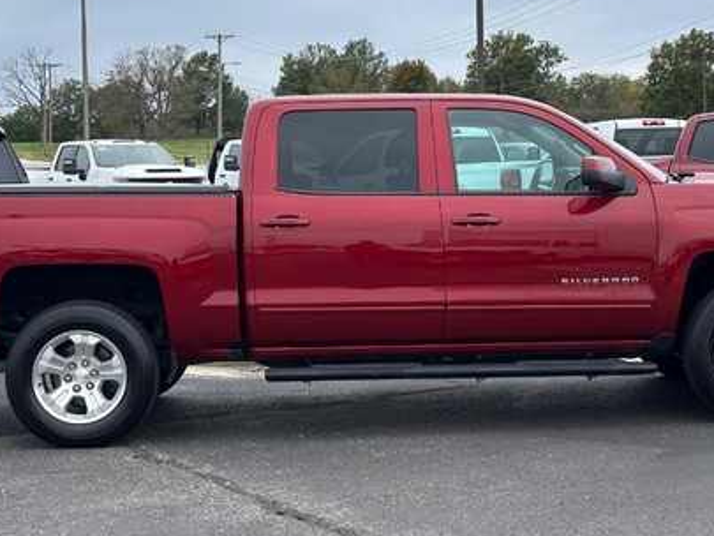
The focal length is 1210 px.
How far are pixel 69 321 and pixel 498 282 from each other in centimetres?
234

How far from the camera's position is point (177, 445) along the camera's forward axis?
22.3ft

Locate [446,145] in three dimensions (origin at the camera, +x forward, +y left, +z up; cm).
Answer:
(680, -51, 69)

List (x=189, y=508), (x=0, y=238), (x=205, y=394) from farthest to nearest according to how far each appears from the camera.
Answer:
(x=205, y=394)
(x=0, y=238)
(x=189, y=508)

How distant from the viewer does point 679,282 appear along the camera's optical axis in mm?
6724

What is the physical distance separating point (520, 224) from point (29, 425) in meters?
2.89

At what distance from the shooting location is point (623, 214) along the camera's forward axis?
668 cm

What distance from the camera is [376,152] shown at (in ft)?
22.3

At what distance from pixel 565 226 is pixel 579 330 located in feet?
1.97

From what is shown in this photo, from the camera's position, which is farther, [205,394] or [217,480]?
[205,394]

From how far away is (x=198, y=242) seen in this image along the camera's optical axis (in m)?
6.58

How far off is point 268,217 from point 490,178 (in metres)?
1.26

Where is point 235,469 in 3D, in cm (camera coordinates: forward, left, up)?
(623, 62, -103)

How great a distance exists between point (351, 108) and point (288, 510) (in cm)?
246

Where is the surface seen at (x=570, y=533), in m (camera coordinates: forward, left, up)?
(5.04, -0.88, -1.10)

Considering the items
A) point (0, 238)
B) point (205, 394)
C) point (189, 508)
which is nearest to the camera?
point (189, 508)

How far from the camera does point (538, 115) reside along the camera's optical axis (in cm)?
691

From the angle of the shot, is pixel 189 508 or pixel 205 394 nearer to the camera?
pixel 189 508

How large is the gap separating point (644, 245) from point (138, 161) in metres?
17.4

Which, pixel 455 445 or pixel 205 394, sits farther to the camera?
pixel 205 394

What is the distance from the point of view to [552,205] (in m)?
6.68

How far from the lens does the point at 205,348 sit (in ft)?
22.1

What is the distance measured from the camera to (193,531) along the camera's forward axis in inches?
205
